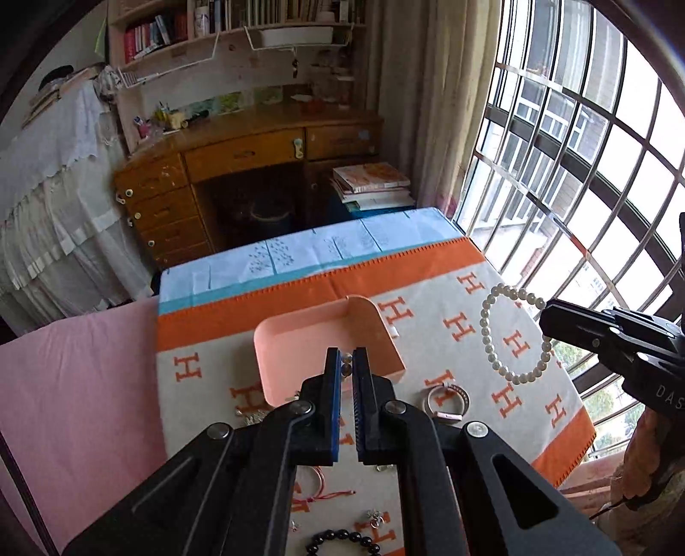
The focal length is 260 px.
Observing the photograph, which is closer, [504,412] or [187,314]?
[504,412]

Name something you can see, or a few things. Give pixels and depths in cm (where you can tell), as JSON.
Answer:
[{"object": "peach-pink open box", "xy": [299, 342], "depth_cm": 38.7}, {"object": "barred window", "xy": [577, 170]}, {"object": "black bead bracelet", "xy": [342, 541]}, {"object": "orange-and-cream H-pattern blanket", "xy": [463, 299], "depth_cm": 44.7}, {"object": "wooden desk", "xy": [240, 158], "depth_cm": 90.5}, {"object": "pink watch", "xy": [445, 400], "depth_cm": 33.5}]

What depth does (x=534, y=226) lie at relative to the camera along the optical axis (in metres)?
0.691

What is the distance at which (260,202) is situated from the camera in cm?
134.6

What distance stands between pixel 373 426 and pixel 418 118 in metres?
1.042

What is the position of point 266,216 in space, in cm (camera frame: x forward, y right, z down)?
(127.2, -38.1, -37.6)

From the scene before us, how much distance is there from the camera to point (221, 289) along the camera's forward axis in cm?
44.6

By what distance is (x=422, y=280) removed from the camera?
0.471 m

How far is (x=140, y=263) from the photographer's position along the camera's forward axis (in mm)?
1109

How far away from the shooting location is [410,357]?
37.7cm

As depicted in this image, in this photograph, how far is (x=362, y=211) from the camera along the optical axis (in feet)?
2.977

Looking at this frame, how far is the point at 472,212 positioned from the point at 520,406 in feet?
2.926

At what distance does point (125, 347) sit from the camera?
47.7cm

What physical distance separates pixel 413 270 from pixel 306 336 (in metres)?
0.236

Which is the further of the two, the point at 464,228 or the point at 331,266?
the point at 464,228

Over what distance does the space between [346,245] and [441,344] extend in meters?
0.265

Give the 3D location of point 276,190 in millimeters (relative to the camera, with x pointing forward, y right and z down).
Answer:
(1407, -370, -568)
